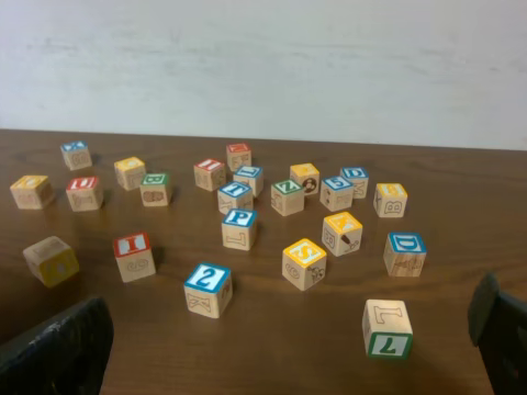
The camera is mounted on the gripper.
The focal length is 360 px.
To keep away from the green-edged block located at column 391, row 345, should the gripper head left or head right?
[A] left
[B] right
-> A
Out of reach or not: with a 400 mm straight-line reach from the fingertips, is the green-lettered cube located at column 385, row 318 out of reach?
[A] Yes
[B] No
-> B
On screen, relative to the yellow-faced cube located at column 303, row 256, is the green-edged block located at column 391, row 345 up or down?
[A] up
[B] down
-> B
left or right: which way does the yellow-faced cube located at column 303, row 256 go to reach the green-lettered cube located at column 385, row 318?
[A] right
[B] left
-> A
